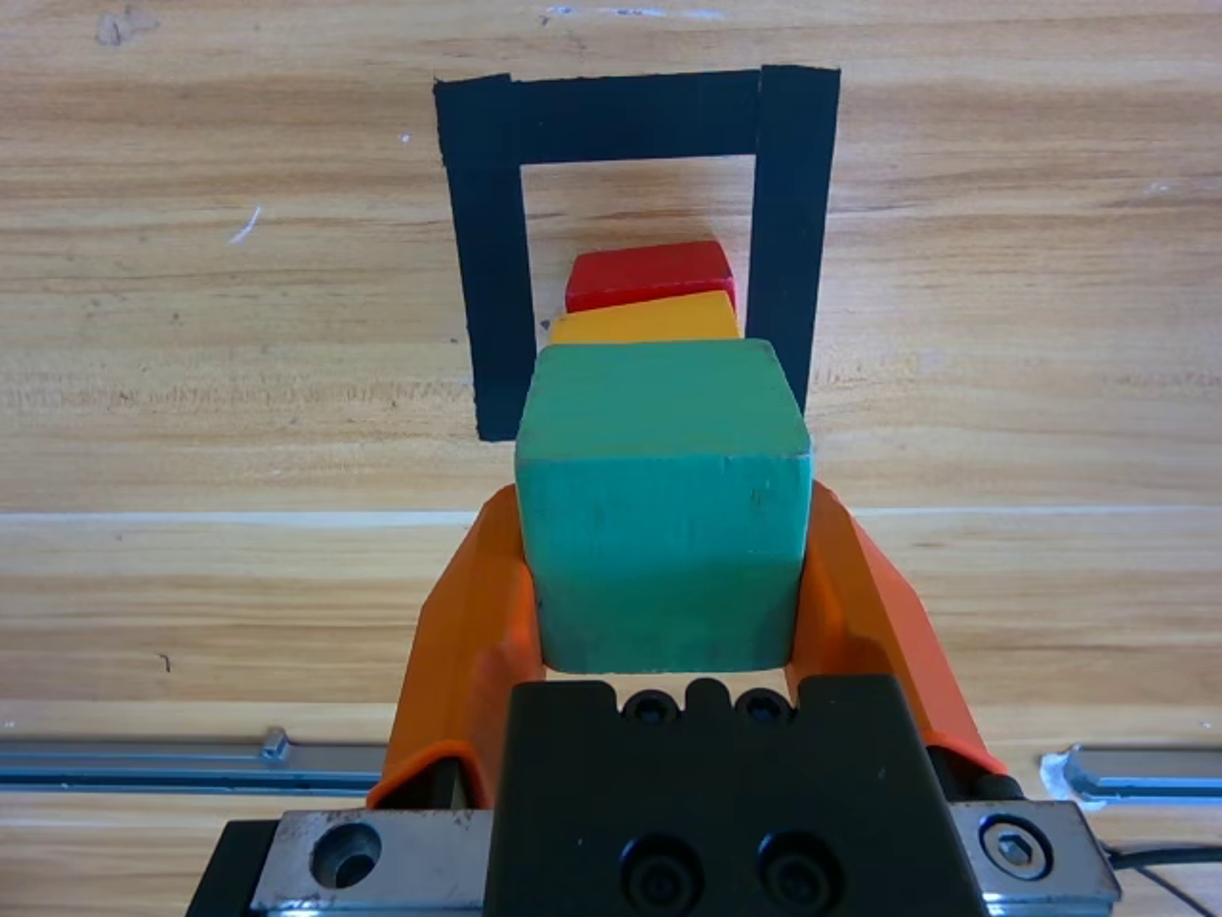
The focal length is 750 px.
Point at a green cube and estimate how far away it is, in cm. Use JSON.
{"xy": [659, 505], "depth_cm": 10.6}
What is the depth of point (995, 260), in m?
0.207
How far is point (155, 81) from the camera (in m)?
0.193
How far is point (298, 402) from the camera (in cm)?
23.6
